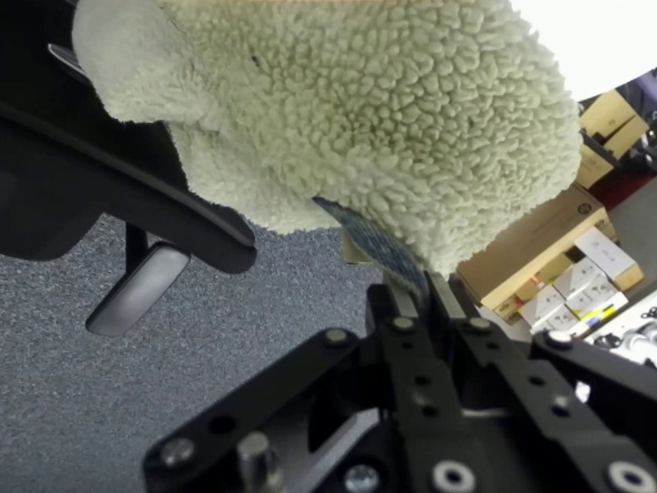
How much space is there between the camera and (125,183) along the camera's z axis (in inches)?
15.75

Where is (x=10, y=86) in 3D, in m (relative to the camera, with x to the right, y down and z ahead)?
(-0.251, -0.126, 0.367)

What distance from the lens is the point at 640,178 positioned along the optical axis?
7.369 feet

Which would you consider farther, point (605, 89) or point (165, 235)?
point (605, 89)

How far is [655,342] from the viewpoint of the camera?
196.0 cm

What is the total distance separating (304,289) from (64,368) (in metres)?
1.055

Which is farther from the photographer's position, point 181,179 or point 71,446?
point 71,446

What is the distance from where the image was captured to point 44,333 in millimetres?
1763

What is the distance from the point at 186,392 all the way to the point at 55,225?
5.294 feet

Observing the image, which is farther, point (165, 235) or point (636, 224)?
point (636, 224)

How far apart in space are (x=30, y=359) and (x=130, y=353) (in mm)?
369

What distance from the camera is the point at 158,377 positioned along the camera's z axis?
220.8 centimetres

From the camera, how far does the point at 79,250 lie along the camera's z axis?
157.4 centimetres

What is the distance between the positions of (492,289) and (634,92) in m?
1.064

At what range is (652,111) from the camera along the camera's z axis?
2.195m

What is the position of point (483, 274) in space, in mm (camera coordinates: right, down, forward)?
(680, 125, 2067)

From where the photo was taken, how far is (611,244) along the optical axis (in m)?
1.871
